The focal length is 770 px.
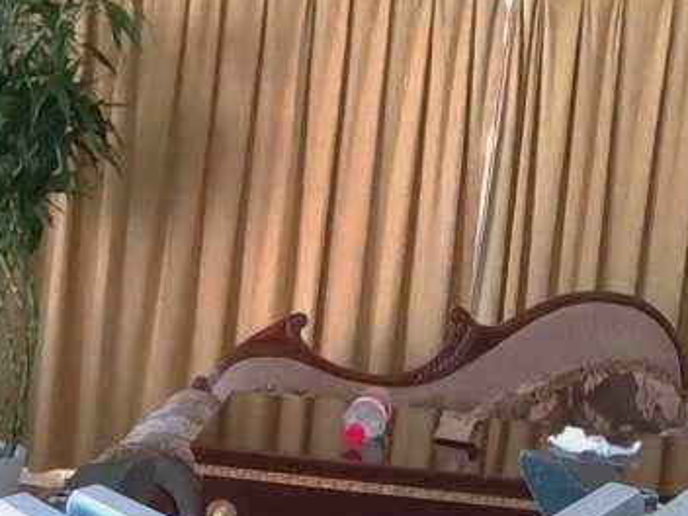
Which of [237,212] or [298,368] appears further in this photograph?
[237,212]

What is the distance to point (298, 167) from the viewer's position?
10.700 ft

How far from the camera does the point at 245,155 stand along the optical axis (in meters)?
3.250

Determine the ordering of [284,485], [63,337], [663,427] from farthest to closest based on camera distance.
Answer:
[63,337], [663,427], [284,485]

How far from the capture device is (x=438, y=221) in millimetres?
3251

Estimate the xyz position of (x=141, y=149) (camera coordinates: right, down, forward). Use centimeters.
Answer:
(-85.5, -45.6, 322.2)

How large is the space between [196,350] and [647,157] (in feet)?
6.830

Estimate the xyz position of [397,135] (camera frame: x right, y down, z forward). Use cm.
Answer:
(22.0, -50.8, 325.7)

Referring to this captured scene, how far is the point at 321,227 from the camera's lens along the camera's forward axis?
10.666ft

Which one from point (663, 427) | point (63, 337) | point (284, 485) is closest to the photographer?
point (284, 485)

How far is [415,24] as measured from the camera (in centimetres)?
328.0

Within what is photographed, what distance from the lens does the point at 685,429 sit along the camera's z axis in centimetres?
230.5

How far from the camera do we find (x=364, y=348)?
10.719 feet

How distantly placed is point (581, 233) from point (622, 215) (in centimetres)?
19.0

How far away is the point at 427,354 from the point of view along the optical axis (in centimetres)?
323.7

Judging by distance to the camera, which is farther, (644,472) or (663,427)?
(663,427)

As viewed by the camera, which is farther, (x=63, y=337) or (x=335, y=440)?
(x=63, y=337)

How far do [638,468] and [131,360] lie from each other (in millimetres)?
2422

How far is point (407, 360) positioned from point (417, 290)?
0.299 m

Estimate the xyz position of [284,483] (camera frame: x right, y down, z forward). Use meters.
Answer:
(-0.086, 0.323, 1.086)

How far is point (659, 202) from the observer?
3.339m

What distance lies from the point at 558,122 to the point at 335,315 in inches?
49.08

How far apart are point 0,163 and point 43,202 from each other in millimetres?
190
